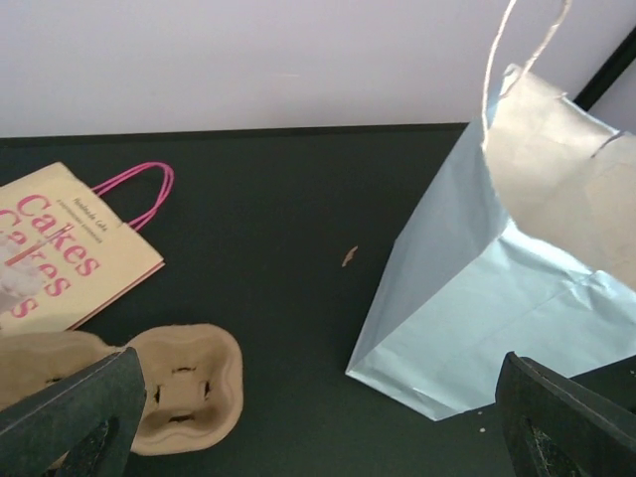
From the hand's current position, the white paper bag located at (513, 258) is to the right.
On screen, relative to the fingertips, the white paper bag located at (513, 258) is higher.
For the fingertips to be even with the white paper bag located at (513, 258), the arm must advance 13.0 cm.
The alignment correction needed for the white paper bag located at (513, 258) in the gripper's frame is 11.1 cm to the right and 3.6 cm down.
